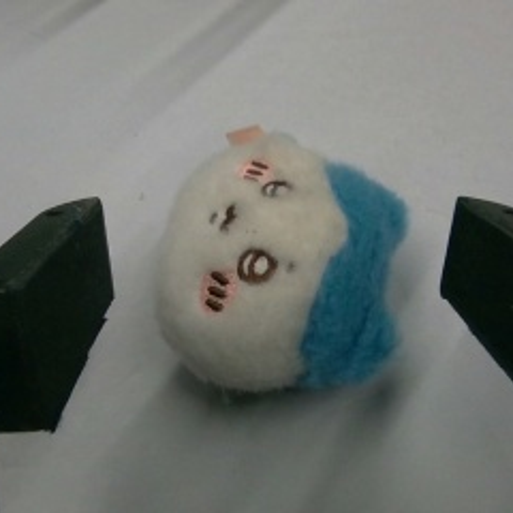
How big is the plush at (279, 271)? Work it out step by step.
Real span ≈ 5.5 cm
Edges: (270, 390), (290, 137)
Apparent span = √((290 − 270)² + (390 − 137)²) = 254 px
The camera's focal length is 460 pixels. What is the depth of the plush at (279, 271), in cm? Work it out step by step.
Depth = focal length × real span / apparent span = 460 × 5.5 / 254 = 10.0 cm
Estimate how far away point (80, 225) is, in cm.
8.9
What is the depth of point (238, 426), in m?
0.110
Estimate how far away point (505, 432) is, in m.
0.106
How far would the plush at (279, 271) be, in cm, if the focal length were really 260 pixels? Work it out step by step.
Depth = focal length × real span / apparent span = 260 × 5.5 / 254 = 5.6 cm
